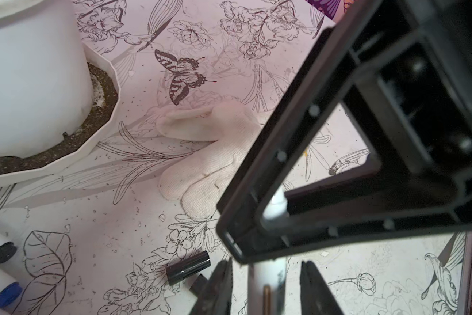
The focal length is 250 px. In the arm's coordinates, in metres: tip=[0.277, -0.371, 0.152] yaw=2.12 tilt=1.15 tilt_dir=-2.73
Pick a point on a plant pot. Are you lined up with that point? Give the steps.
Plant pot: at (1, 72)
Going straight down, the gripper lands at: (263, 277)
Gap right in the image ≈ -0.156 m
Gap up in the image ≈ 0.106 m
Image right, in the arm's axes = (cos(yaw), sin(yaw)) = (cos(2.12), sin(2.12)) = (-0.522, 0.853)
Image up, in the arm's axes = (-sin(yaw), cos(yaw)) = (-0.853, -0.522)
Move = gap right × image right + gap up × image up = -0.156 × (-0.522, 0.853) + 0.106 × (-0.853, -0.522) = (-0.009, -0.188) m
New position = tip + move = (0.277, -0.371) + (-0.009, -0.188) = (0.268, -0.559) m
Length of the move = √((-0.009)² + (-0.188)²) = 0.188 m
Lined up (within 0.02 m)? 0.188 ≥ 0.02, so no
